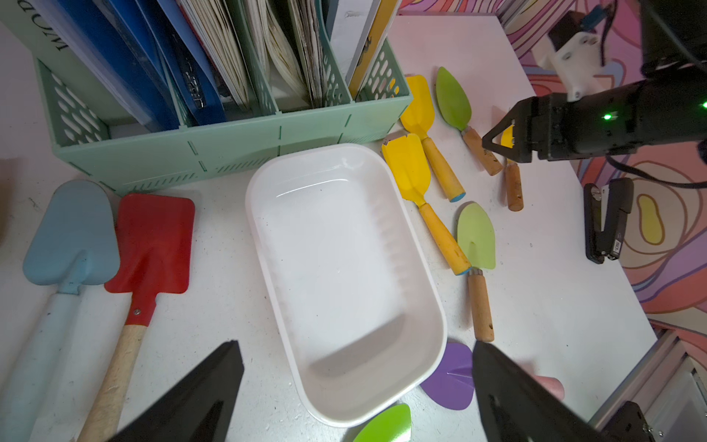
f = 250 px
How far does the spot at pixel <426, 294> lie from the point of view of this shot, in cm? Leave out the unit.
28.5
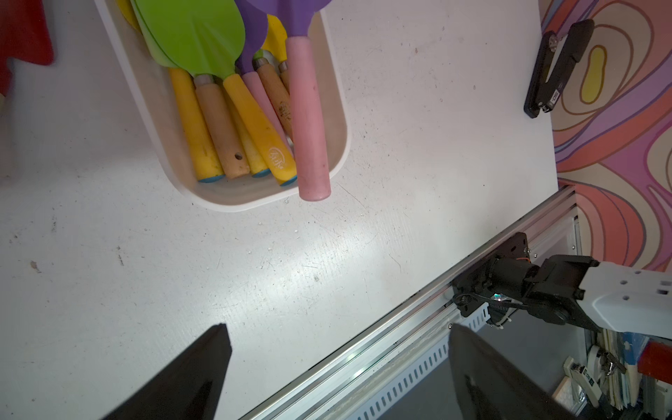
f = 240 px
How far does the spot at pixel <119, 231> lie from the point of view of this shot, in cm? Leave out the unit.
21.9
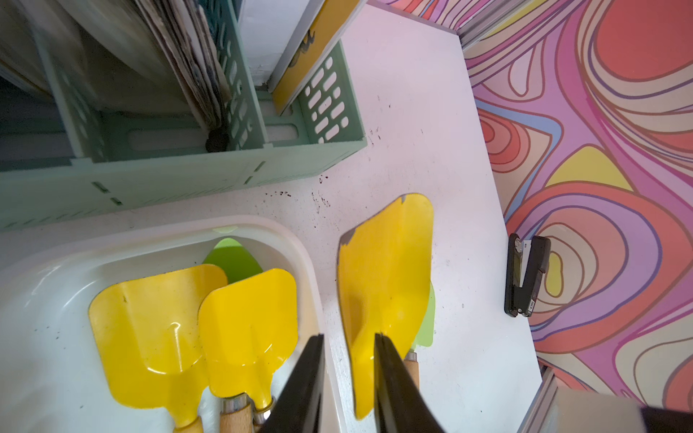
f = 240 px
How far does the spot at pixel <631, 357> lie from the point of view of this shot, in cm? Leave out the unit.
44.3
